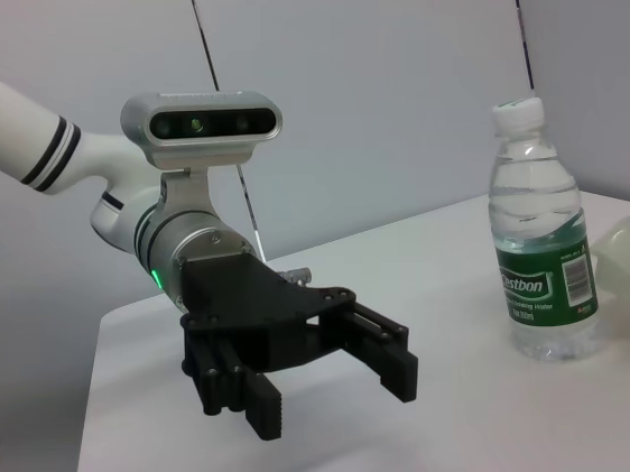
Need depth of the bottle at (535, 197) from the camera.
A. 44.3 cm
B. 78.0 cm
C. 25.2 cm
A
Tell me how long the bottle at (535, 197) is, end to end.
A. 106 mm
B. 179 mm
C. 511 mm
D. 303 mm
B
